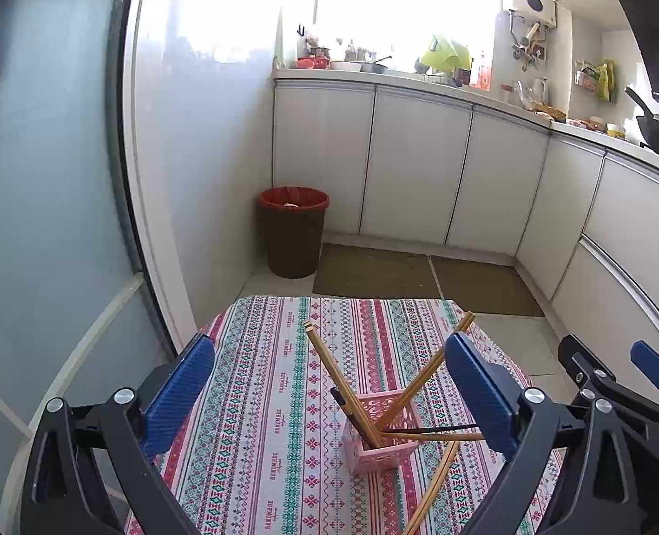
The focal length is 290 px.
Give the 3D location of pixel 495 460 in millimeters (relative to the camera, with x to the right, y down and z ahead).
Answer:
(245, 291, 300)

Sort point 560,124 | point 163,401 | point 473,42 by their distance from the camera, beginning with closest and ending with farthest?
point 163,401
point 560,124
point 473,42

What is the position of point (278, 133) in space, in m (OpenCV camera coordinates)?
(-0.213, -0.549, 1.080)

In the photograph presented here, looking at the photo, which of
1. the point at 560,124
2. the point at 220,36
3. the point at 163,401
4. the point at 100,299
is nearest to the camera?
the point at 163,401

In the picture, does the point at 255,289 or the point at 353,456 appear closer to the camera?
the point at 353,456

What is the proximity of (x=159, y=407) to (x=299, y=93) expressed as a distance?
1.169 m

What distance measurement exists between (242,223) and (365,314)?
0.584m

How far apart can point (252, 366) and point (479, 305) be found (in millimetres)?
933

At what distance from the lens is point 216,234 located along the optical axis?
765 mm

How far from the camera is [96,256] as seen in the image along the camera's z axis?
0.242m

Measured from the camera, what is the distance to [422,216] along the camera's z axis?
1204 mm

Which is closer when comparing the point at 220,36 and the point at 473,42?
the point at 220,36

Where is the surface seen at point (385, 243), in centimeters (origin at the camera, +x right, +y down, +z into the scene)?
(25.6, -11.0, 130.6)

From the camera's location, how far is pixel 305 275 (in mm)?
1142

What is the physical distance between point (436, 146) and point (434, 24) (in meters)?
0.980

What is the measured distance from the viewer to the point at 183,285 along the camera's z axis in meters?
0.428

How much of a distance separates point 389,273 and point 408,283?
0.094 metres

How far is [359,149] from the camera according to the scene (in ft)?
3.537

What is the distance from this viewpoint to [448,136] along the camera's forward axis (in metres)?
0.995

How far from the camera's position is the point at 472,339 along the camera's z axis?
1.725 feet

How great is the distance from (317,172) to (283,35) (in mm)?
621

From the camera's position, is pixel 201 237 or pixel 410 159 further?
pixel 410 159

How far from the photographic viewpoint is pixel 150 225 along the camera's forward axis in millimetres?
315
